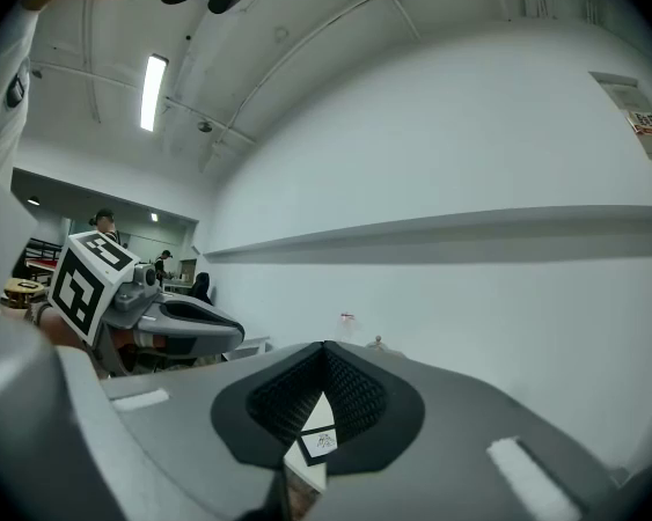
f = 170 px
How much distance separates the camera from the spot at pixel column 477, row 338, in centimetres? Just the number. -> 53.1
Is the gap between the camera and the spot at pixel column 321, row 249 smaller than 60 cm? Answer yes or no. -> No
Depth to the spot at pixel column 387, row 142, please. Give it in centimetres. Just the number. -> 79.5
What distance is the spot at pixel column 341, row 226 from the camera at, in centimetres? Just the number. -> 90.5
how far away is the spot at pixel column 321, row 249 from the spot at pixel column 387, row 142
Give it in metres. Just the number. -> 0.770
